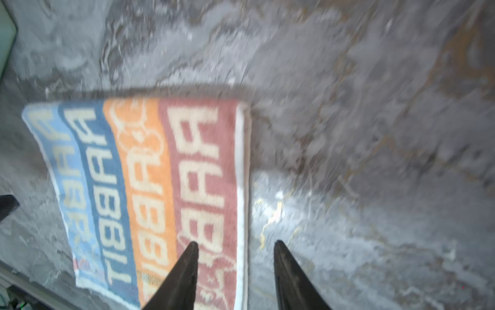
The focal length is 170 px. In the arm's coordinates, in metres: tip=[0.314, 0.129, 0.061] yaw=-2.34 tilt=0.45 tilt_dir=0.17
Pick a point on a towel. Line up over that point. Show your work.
Towel: pixel (147, 162)
Where the gripper would land: (257, 206)
Gap right in the image ≈ -0.105 m
Gap up in the image ≈ 0.026 m
Image right, in the arm's axes = (cos(yaw), sin(yaw)) = (cos(-2.34), sin(-2.34)) = (-0.696, -0.718)
Image up, in the arm's axes = (-sin(yaw), cos(yaw)) = (0.718, -0.696)
Move = gap right × image right + gap up × image up = -0.105 × (-0.696, -0.718) + 0.026 × (0.718, -0.696) = (0.092, 0.057) m
New position = tip + move = (0.314, 0.129) + (0.092, 0.057) = (0.406, 0.186) m
Length of the move = √(0.092² + 0.057²) = 0.108 m
Lined up before the move (within 0.02 m)? 0.108 ≥ 0.02, so no
